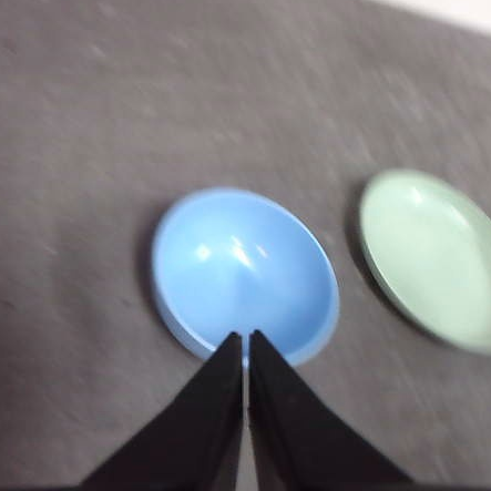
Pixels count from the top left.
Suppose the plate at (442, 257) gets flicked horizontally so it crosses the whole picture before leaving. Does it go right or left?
Left.
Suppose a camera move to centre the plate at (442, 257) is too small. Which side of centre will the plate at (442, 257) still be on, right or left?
Right.
